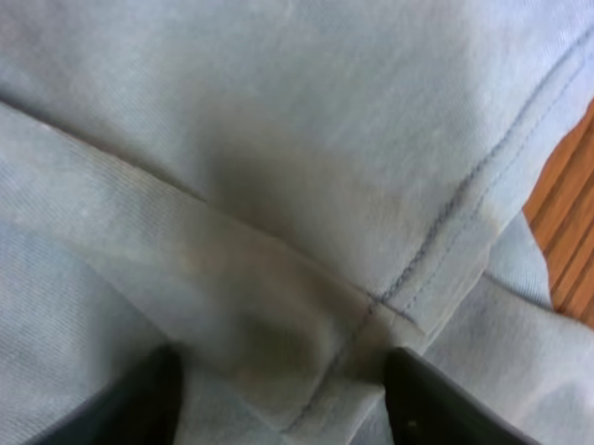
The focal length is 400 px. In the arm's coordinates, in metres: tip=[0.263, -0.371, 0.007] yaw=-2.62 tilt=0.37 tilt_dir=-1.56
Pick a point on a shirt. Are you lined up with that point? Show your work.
Shirt: pixel (262, 186)
Where the gripper would land: (278, 360)
Offset right in the picture ≈ -0.003 m
Offset up in the picture ≈ 0.043 m
Picture right, in the arm's axes = (cos(yaw), sin(yaw)) = (cos(-2.62), sin(-2.62)) = (-0.867, -0.498)
Picture up, in the arm's axes = (-sin(yaw), cos(yaw)) = (0.498, -0.867)
Move = offset right × picture right + offset up × picture up = -0.003 × (-0.867, -0.498) + 0.043 × (0.498, -0.867) = (0.024, -0.036) m
Goal = tip + move = (0.263, -0.371) + (0.024, -0.036) = (0.287, -0.407) m
Length of the move = √(0.024² + (-0.036)²) = 0.043 m
Lined up (within 0.02 m)? 0.043 ≥ 0.02, so no
